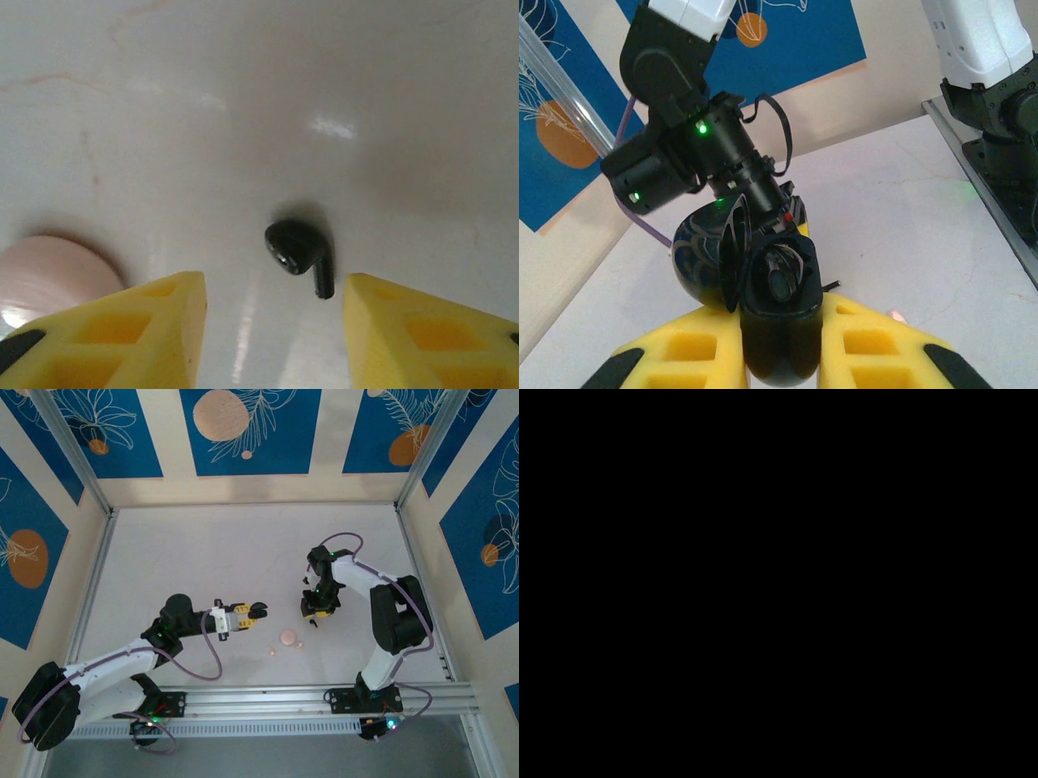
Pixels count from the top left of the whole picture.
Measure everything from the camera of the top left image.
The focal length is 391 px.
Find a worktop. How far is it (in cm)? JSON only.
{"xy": [350, 33], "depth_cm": 8.1}
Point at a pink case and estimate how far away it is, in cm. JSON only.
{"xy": [48, 275], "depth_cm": 13.0}
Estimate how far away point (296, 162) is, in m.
0.103
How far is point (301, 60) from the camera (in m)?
0.087
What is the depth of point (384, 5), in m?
0.077
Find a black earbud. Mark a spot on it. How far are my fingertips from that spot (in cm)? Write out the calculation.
Where the fingertips would meet: pixel (274, 289), depth ≈ 9.4 cm
Black earbud: pixel (299, 252), depth ≈ 10.9 cm
Forward = object depth - fingertip depth = 10.9 - 9.4 = 1.5 cm
Right of the fingertips ≈ 0.7 cm
Down from the fingertips ≈ -0.5 cm
Distance = sqrt(forward^2 + right^2 + down^2) = sqrt(1.5^2 + 0.7^2 + (-0.5)^2) = 1.7 cm
